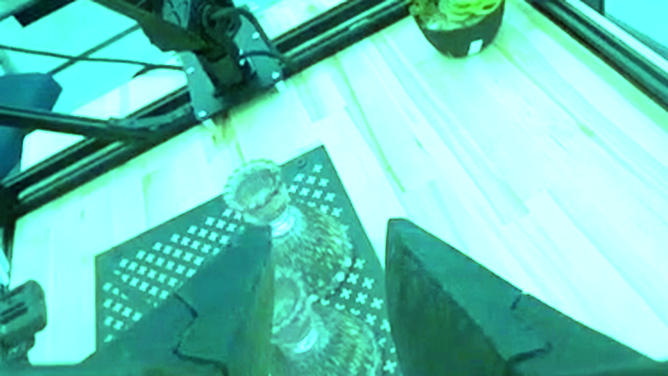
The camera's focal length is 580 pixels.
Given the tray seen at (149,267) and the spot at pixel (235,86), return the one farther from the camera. The spot at pixel (235,86) sits farther back.
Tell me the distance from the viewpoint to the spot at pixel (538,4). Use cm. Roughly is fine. The spot at pixel (538,4) sits about 69 cm away.
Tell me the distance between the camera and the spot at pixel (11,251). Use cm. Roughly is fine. It's about 74 cm away.
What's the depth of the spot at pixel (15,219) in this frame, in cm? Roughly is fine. Its depth is about 78 cm.
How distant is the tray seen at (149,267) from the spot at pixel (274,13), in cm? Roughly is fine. About 54 cm apart.
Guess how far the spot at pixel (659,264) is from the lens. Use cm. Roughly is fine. I'd estimate 48 cm.
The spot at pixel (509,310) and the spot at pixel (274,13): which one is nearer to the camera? The spot at pixel (509,310).
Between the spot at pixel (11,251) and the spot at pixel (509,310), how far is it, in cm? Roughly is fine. approx 81 cm
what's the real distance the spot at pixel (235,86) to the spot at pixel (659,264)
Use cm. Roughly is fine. Around 51 cm, point to point.
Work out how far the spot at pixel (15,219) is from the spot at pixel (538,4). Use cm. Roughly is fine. approx 74 cm
